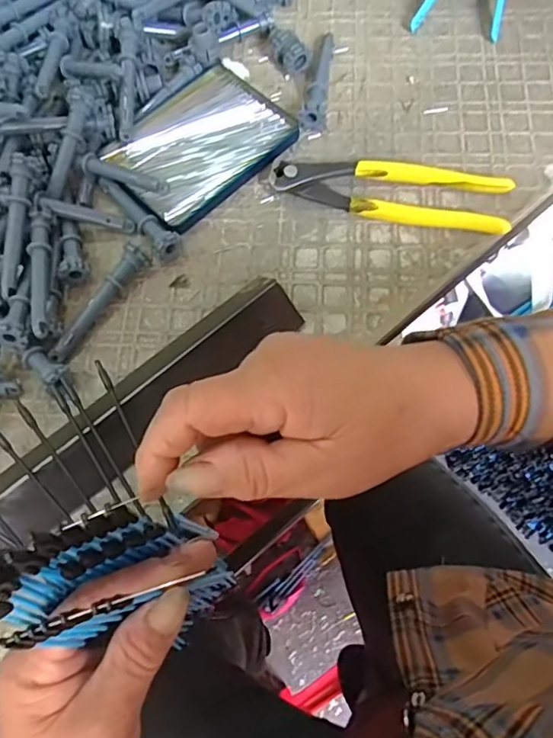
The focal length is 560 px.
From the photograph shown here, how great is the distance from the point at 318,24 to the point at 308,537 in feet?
2.74

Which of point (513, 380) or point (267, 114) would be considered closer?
point (513, 380)

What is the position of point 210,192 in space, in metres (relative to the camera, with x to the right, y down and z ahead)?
(-0.048, -0.129, 0.408)

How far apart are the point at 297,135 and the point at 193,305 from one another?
159 millimetres

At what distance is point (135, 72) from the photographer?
42.8cm

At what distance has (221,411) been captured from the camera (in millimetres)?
195

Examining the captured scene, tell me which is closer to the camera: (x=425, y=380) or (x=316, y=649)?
(x=425, y=380)

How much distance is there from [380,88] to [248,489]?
366 mm

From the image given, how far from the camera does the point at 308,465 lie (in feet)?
0.66

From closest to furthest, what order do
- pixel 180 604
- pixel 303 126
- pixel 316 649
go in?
pixel 180 604
pixel 303 126
pixel 316 649

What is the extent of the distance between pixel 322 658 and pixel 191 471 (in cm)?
90.4

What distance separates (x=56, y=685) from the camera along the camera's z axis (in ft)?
0.72

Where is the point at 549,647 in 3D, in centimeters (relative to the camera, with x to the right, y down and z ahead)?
(13.4, 13.6, 27.3)

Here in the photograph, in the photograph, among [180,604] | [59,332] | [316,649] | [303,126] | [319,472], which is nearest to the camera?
[319,472]

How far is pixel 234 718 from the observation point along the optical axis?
459mm

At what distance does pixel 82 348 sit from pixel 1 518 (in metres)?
0.12

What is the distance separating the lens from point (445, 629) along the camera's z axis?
0.41m

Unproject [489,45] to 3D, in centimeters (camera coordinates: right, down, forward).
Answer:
(17.0, -25.8, 44.5)

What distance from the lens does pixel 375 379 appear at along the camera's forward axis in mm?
198

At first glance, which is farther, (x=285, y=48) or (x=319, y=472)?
(x=285, y=48)

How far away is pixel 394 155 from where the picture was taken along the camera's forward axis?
16.34 inches

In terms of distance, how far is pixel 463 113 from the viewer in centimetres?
42.4

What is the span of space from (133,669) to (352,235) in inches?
11.56
